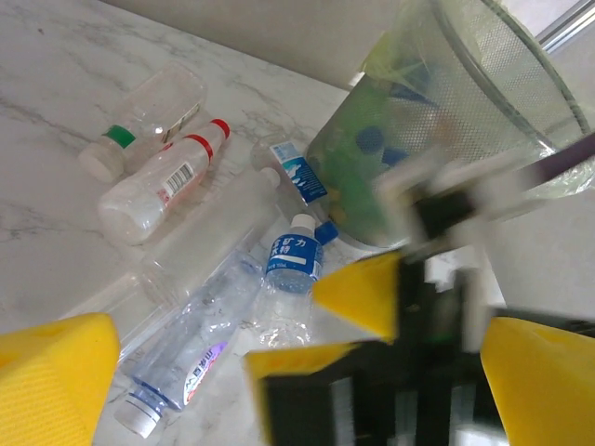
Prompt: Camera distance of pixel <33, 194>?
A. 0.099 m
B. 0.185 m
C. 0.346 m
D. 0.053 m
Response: C. 0.346 m

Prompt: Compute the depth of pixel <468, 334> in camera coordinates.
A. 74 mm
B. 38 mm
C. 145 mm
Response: C. 145 mm

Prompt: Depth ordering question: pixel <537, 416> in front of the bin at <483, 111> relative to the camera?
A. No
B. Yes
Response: B. Yes

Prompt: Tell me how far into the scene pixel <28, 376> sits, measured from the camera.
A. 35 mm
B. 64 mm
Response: B. 64 mm

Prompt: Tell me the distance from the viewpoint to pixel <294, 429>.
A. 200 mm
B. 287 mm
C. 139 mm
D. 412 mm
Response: C. 139 mm

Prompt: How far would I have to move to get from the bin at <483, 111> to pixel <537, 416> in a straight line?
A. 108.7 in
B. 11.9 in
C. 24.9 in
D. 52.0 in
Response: B. 11.9 in

